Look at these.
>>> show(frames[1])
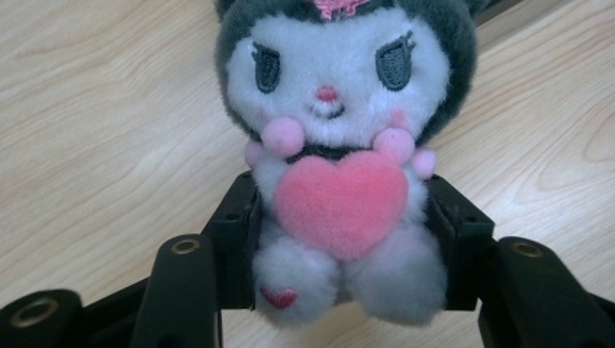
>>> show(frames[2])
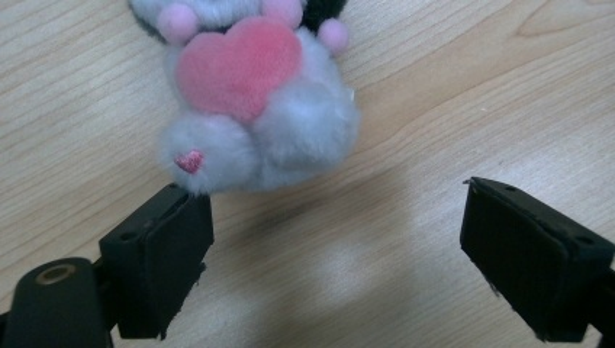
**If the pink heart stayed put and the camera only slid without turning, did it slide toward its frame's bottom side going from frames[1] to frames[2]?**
Yes

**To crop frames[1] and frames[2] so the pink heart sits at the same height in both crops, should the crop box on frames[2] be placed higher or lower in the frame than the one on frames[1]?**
Higher

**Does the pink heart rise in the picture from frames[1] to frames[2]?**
Yes

